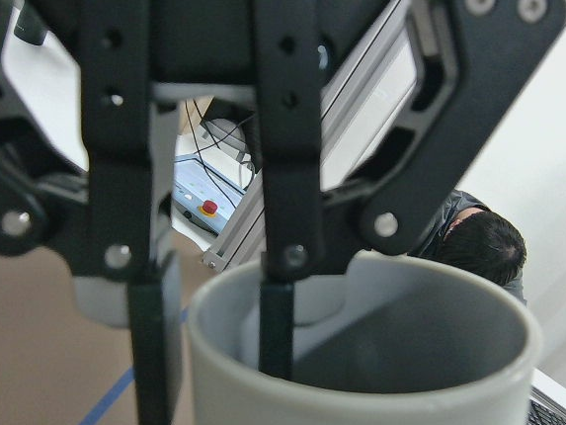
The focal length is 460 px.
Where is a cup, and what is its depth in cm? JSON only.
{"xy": [417, 354], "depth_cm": 15.0}
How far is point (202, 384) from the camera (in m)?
0.10
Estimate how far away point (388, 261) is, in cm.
14.9
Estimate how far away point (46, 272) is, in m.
0.46
